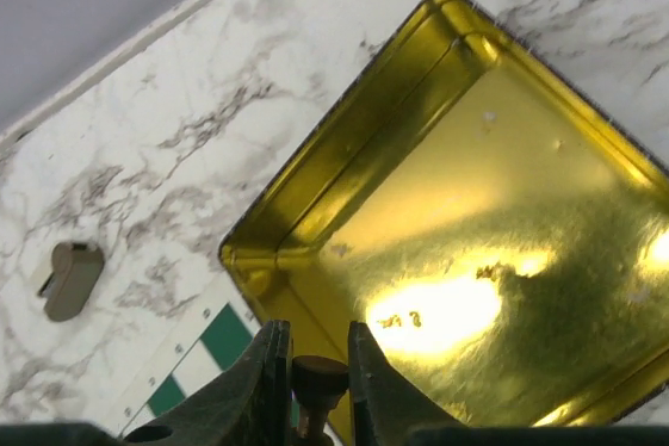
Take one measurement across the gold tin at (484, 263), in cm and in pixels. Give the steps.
Physical size ~ 18.1 cm
Opposite edges: (321, 124), (644, 399)
Size in the image = sqrt((644 - 321)**2 + (399 - 124)**2) = 424 px
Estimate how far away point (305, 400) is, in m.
0.139
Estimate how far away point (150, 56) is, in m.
0.365
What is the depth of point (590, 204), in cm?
22.9
